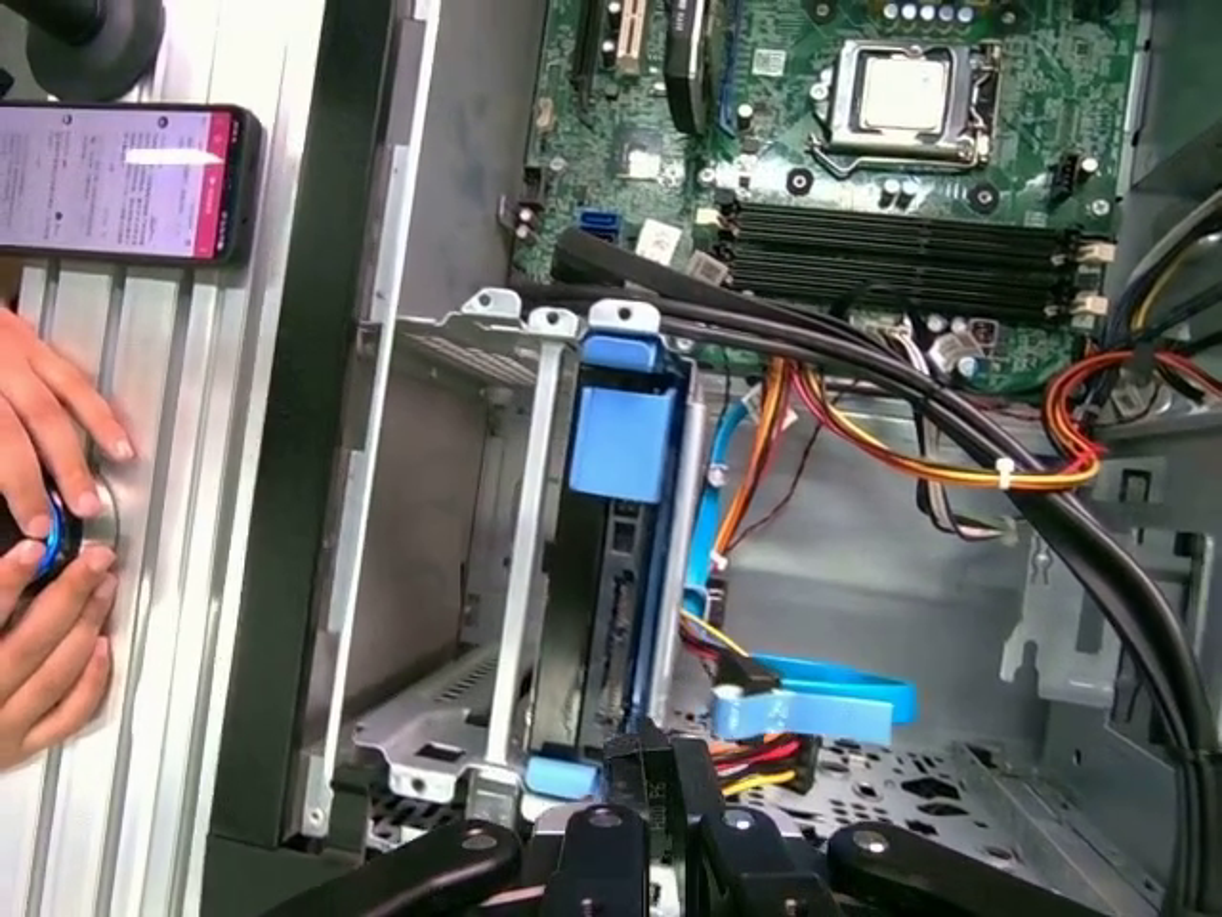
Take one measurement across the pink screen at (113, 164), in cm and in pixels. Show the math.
Real size: about 7.2 cm
Edges: (110, 250), (116, 109)
Apparent size = sqrt((116 - 110)^2 + (250 - 109)^2) = 141 px
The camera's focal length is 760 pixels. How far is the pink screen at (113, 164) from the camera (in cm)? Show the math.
Distance from the camera = focal length * real size / apparent size = 760 * 7.2 / 141 = 38.8 cm
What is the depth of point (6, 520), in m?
0.346
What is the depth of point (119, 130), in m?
0.379
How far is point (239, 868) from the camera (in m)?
0.180
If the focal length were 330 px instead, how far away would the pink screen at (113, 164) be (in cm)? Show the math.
Distance from the camera = focal length * real size / apparent size = 330 * 7.2 / 141 = 16.9 cm
